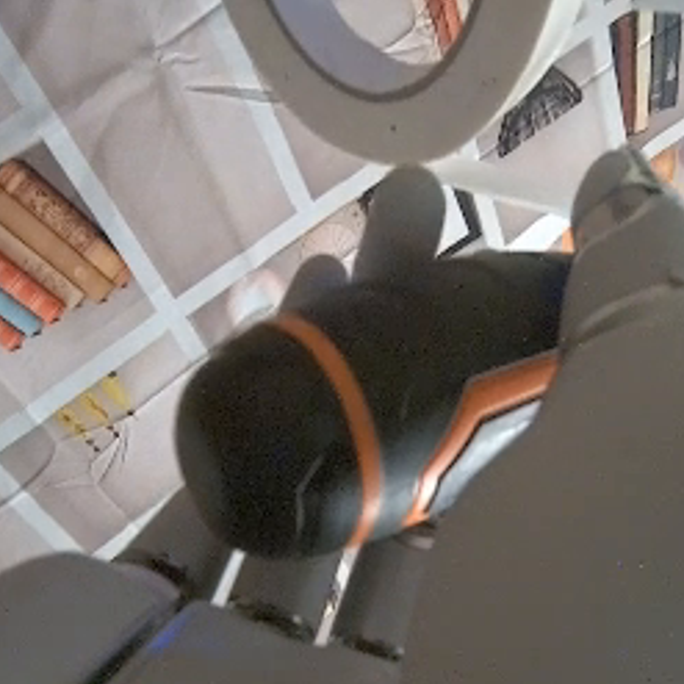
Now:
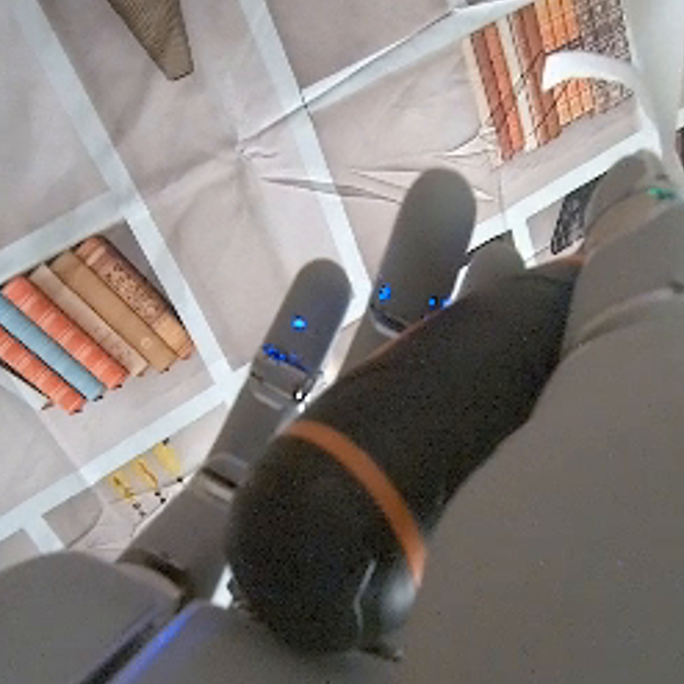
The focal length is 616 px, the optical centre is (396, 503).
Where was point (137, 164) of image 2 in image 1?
[49, 78]
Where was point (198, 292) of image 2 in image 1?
[129, 215]
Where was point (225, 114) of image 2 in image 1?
[139, 18]
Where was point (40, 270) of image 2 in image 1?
out of view
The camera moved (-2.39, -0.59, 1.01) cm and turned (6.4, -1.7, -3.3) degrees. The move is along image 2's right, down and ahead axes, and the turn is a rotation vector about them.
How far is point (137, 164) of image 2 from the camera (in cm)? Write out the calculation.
Same point in image 1: (49, 78)
Lens distortion: small, but non-square pixels can throw off triangulation
Depth by eye ≈ 47.0 cm
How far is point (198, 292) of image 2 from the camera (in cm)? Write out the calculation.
Same point in image 1: (129, 215)
Lens distortion: small, but non-square pixels can throw off triangulation
Depth by eye ≈ 52.0 cm
